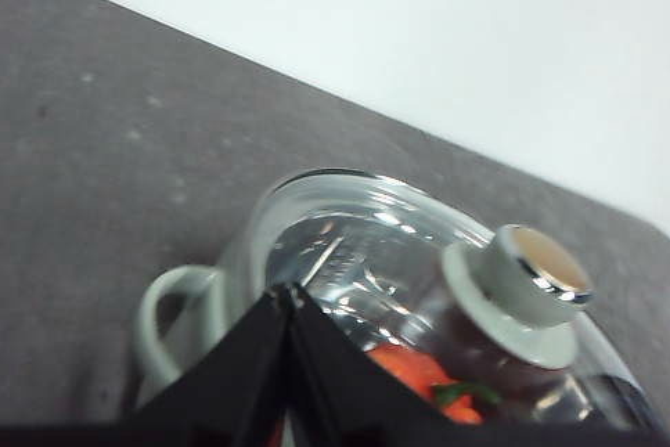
Is the end effector offset to the right relative to the orange pumpkin located at (421, 377)? Yes or no?
no
which way vertically in the image should the gripper go to move toward the orange pumpkin located at (421, 377), down or up?
down
As pictured, is the lid located at (386, 259) to the right or the left of the gripper fingers?
right
Toward the orange pumpkin located at (421, 377) in the image: is the lid located at (386, 259) moved up or down?
down
